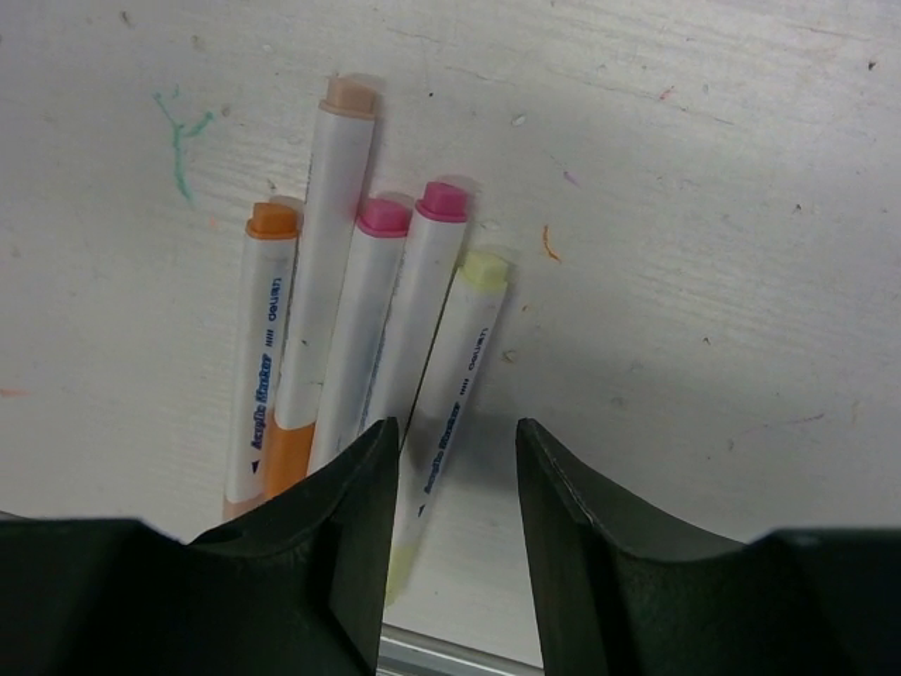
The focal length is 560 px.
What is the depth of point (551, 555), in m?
0.096
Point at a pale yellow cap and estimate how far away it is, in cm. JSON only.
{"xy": [483, 268], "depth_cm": 13.3}
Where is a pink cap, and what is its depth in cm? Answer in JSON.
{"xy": [442, 203], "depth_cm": 13.2}
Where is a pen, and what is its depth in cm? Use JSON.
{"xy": [271, 240], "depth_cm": 13.7}
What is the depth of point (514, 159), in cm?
13.0
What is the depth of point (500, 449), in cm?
16.1
